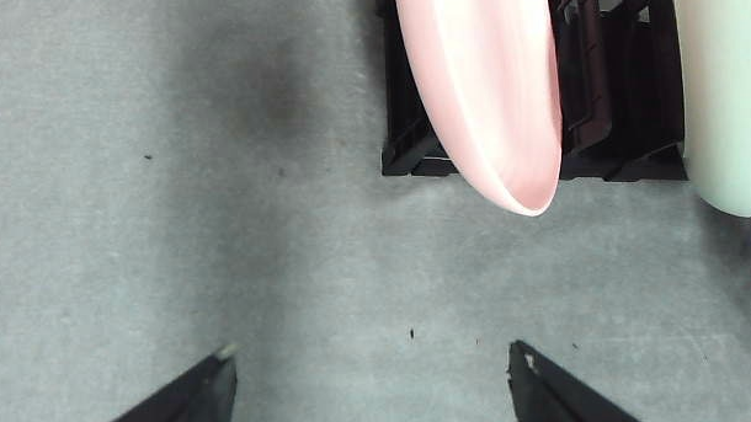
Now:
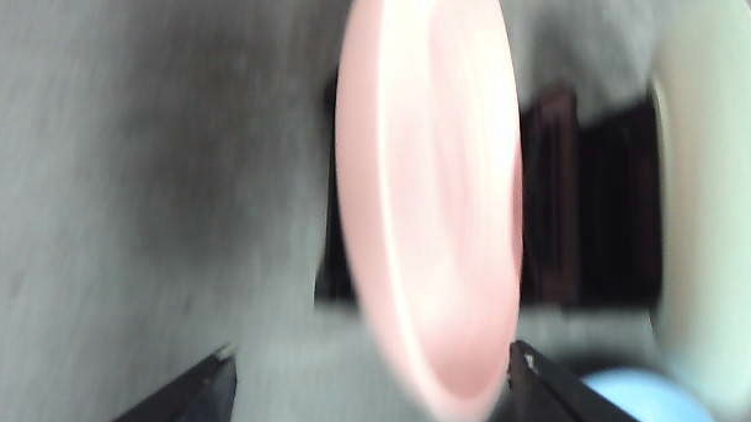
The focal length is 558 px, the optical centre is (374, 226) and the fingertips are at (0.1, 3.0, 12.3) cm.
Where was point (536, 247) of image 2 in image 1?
[574, 116]
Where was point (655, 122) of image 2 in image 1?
out of view
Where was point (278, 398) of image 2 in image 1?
[360, 244]
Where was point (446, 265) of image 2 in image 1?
[498, 120]
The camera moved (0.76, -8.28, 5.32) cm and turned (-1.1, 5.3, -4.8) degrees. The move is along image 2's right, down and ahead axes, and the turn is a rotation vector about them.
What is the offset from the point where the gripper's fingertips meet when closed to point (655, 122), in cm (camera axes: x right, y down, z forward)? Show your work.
Same point in image 1: out of view, so can't triangulate
Depth by eye ~ 28.1 cm
Right of the camera ~ 14.0 cm
Down from the camera ~ -5.2 cm
Offset = (right, down, depth) - fingertips = (14.0, -5.2, 28.1) - (0.1, 3.0, 12.3) = (13.9, -8.2, 15.8) cm
Would closing now pinch that exact spot? no
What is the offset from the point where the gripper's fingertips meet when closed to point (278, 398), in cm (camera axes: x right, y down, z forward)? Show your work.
Same point in image 1: (360, 244)
Lens distortion: small
With the camera's turn undone = (360, 244) rotated by (1.1, -5.3, 4.8) degrees = (307, 230)
Parallax in y = 230 - 398 = -168 px
Pixels from centre = 230 - 226 = 4 px
Depth = (focal length * move down - pixels from centre * move ahead) / parallax = (558 * (-8.28) - 4 * 5.32) / (-168) = (-4620.24 - 21.28) / (-168) = -4641.52 / (-168) = 27.6 cm
Right of the camera = (x - centre x) * depth / focal length = (278 - 374) * 27.6 / 558 = -4.7 cm
Down from the camera = (y - centre y) * depth / focal length = (398 - 226) * 27.6 / 558 = 8.5 cm
Offset = (right, down, depth) - fingertips = (-4.7, 8.5, 27.6) - (0.1, 3.0, 12.3) = (-4.8, 5.5, 15.3) cm
Would closing now pinch that exact spot? no
